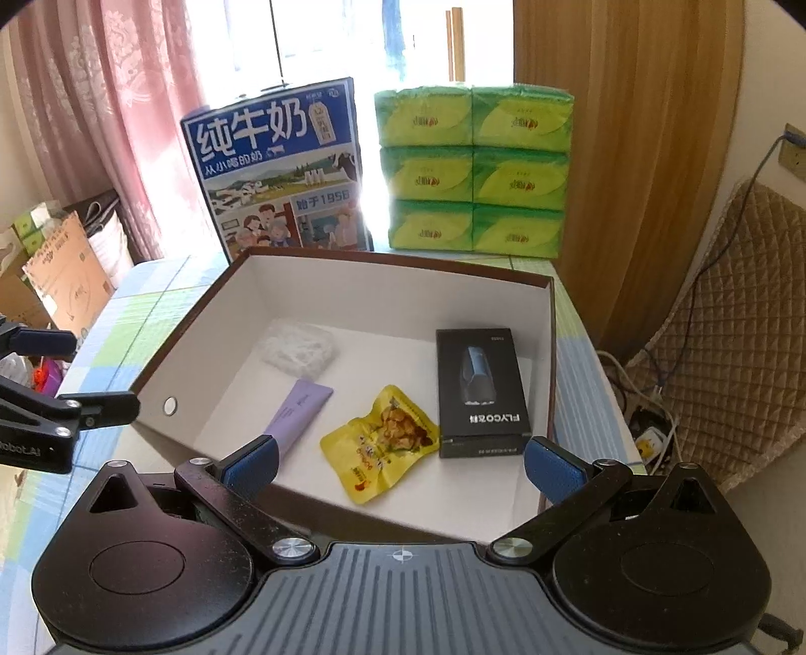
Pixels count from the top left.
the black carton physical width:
7.9 centimeters.
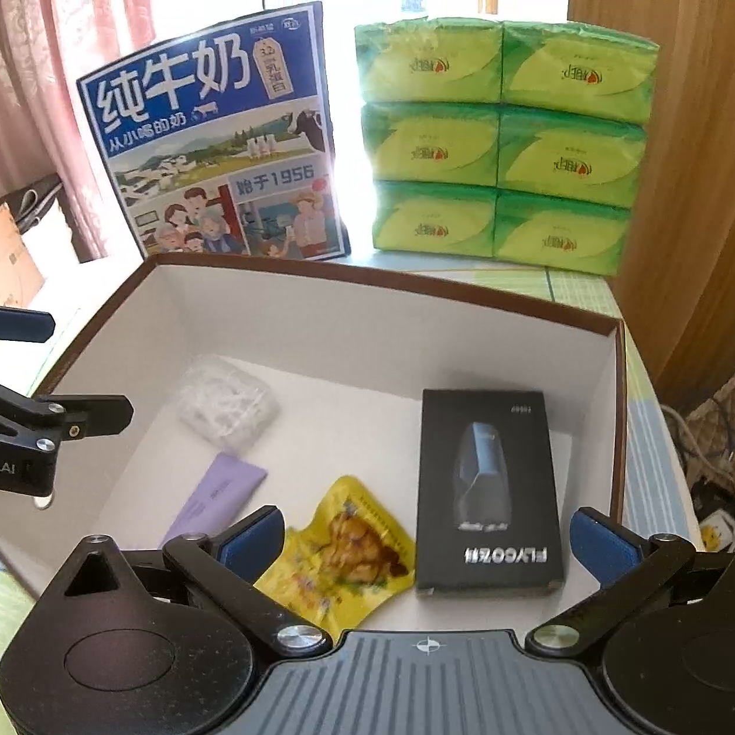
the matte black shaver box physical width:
7.9 centimeters.
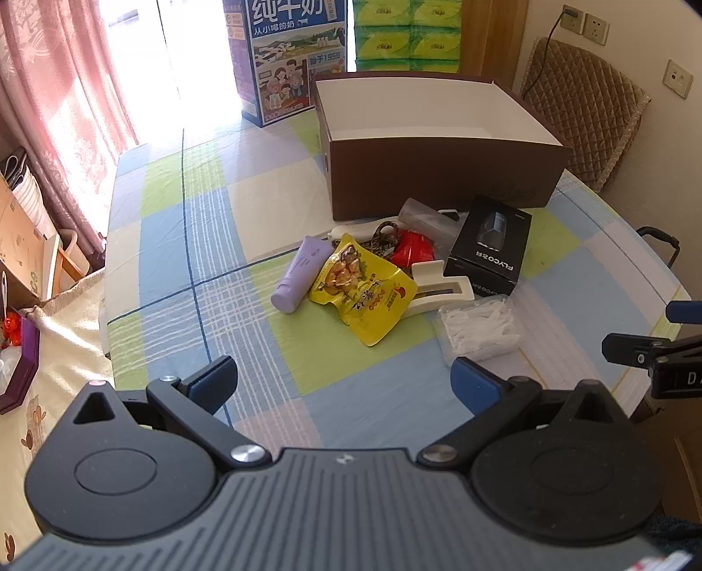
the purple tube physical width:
3.4 centimeters.
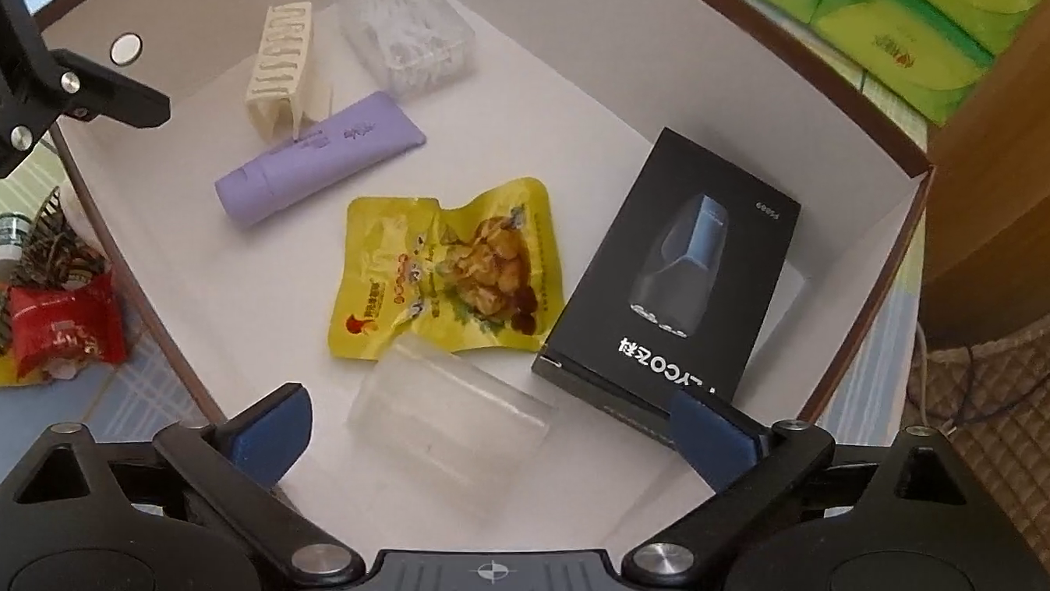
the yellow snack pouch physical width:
7.0 centimeters.
